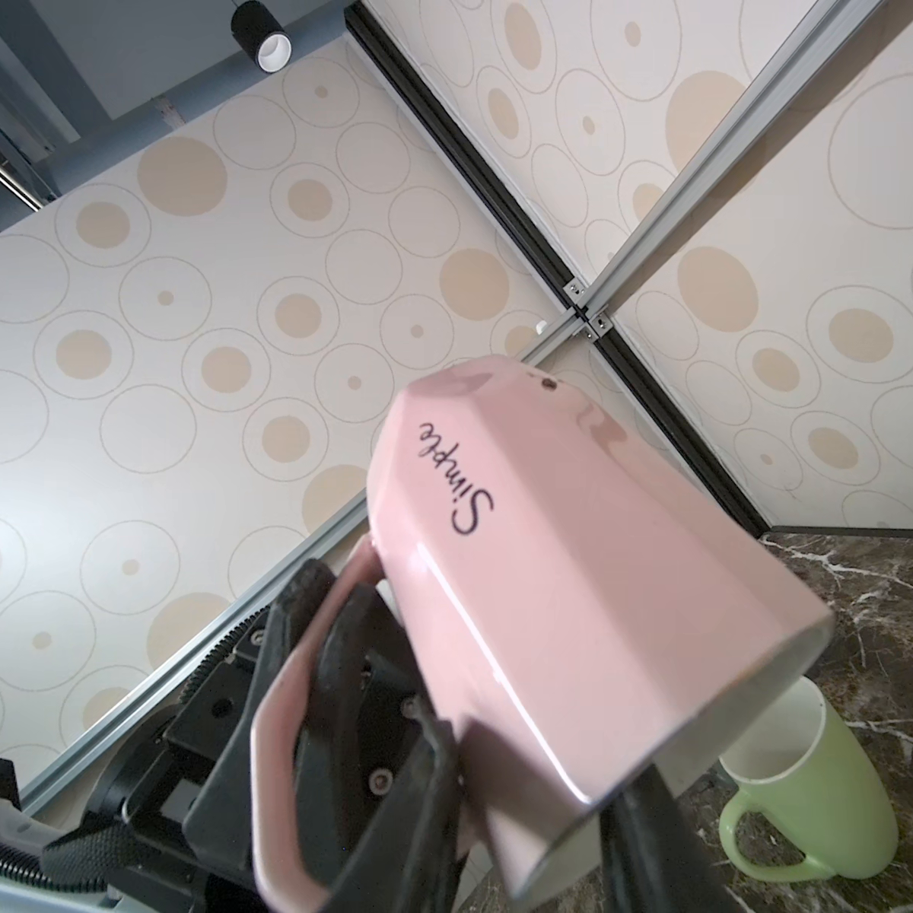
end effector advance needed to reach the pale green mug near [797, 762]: 13.7 cm.
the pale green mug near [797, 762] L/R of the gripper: Right.
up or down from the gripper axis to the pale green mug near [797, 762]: Down.
